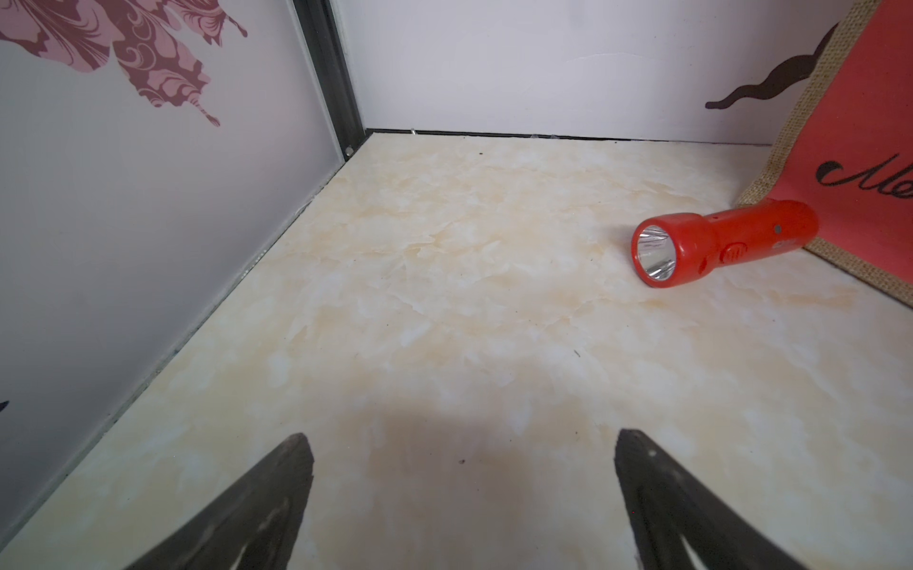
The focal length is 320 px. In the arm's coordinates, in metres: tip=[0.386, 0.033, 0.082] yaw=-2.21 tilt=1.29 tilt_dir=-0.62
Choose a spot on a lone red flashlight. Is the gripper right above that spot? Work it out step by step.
Lone red flashlight: at (727, 242)
Where the gripper would land: (470, 512)
Offset right in the image ≈ 0.170 m
Offset up in the image ≈ 0.127 m
Image right, in the arm's axes = (cos(yaw), sin(yaw)) = (cos(-2.21), sin(-2.21)) = (-0.597, -0.803)
Image up, in the arm's axes = (-sin(yaw), cos(yaw)) = (0.803, -0.597)
Move = offset right × image right + offset up × image up = 0.170 × (-0.597, -0.803) + 0.127 × (0.803, -0.597) = (0.000, -0.212) m
Target = tip + move = (0.386, 0.033) + (0.000, -0.212) = (0.386, -0.179) m
Length of the move = √(0.000² + (-0.212)²) = 0.212 m
Lined up (within 0.02 m)? 0.212 ≥ 0.02, so no
